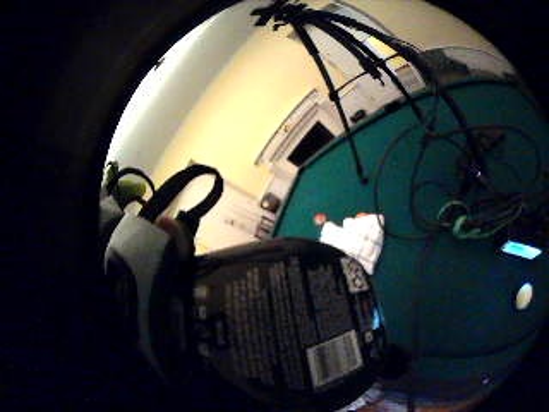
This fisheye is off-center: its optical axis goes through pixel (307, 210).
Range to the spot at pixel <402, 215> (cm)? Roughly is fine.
Approx. 34 cm.
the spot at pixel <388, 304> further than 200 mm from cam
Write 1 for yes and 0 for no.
1
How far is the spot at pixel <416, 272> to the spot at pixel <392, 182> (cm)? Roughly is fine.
Approx. 32 cm.
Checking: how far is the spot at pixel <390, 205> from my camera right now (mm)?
Approx. 390 mm.
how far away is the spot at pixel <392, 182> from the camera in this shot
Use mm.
Approx. 419 mm.
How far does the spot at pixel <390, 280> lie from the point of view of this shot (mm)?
Approx. 277 mm.
